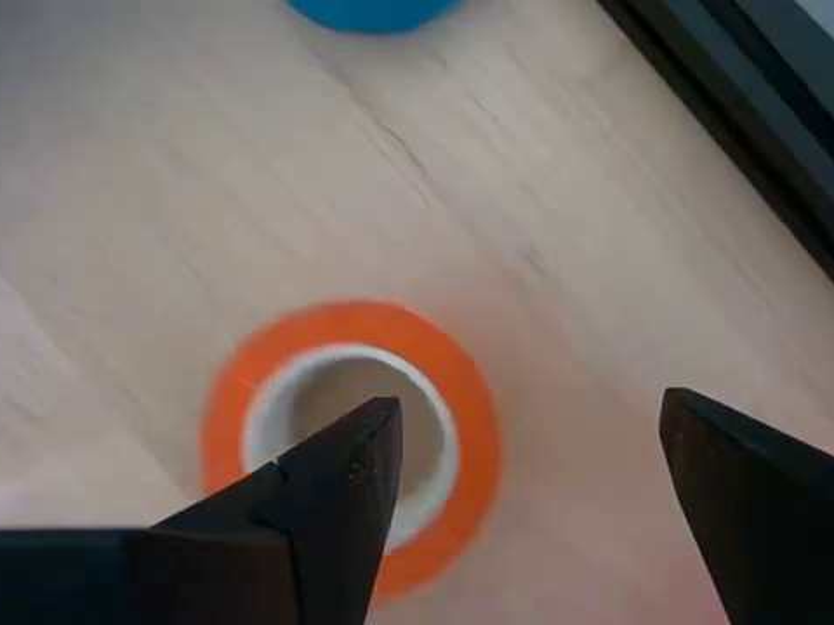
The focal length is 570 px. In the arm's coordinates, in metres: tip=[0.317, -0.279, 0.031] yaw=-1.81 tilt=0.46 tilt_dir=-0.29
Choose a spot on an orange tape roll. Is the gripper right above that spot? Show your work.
Orange tape roll: at (376, 327)
Going straight down, the gripper lands at: (515, 401)
Offset right in the image ≈ -0.033 m
Offset up in the image ≈ 0.018 m
Image right, in the arm's axes = (cos(yaw), sin(yaw)) = (cos(-1.81), sin(-1.81)) = (-0.237, -0.972)
Image up, in the arm's axes = (-sin(yaw), cos(yaw)) = (0.972, -0.237)
Move = offset right · image right + offset up · image up = -0.033 · (-0.237, -0.972) + 0.018 · (0.972, -0.237) = (0.025, 0.028) m
Target = tip + move = (0.317, -0.279) + (0.025, 0.028) = (0.342, -0.251) m
Distance to move = √(0.025² + 0.028²) = 0.038 m
Lined up (within 0.02 m)? 0.038 ≥ 0.02, so no
